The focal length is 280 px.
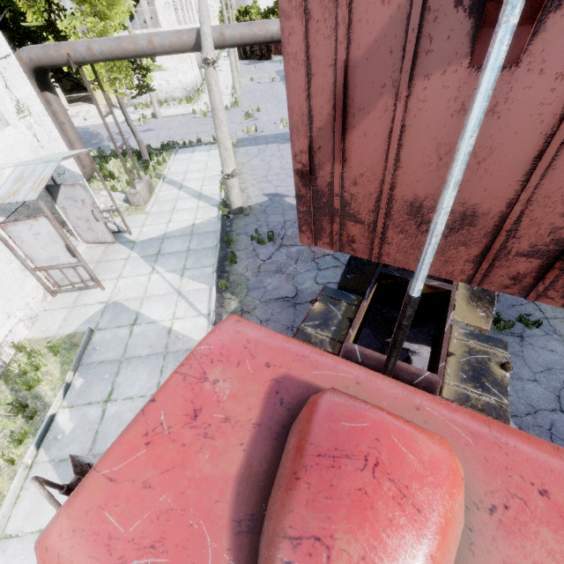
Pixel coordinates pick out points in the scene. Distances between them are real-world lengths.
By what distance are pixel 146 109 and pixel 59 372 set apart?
27472 millimetres

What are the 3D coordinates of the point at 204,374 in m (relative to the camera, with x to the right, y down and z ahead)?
(-0.53, 0.63, 1.90)

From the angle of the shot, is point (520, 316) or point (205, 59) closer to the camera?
point (520, 316)

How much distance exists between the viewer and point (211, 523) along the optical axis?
1.35 metres

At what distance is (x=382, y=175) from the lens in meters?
2.70

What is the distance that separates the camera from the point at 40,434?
210 inches

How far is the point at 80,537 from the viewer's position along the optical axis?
1.38 meters

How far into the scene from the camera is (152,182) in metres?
13.8

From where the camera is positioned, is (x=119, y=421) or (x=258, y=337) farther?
(x=119, y=421)

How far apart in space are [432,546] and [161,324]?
7.14m

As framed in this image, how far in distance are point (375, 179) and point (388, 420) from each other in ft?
7.25

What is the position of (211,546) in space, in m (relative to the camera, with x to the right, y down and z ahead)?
(-0.32, 1.21, 1.29)

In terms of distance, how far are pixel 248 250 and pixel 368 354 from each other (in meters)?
5.89

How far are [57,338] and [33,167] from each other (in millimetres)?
4276

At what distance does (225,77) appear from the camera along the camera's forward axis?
37344mm

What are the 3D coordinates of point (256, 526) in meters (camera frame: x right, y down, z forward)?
(-0.12, 1.15, 1.32)

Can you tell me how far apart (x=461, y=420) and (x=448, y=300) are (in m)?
3.91

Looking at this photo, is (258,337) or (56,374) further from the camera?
(56,374)

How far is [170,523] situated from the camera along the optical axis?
1.36m

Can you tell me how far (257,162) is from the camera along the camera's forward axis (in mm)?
14672

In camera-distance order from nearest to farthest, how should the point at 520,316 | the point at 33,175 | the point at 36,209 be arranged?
the point at 520,316, the point at 33,175, the point at 36,209

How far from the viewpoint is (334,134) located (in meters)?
2.64

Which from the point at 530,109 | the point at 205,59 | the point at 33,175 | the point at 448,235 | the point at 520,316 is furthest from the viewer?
the point at 205,59
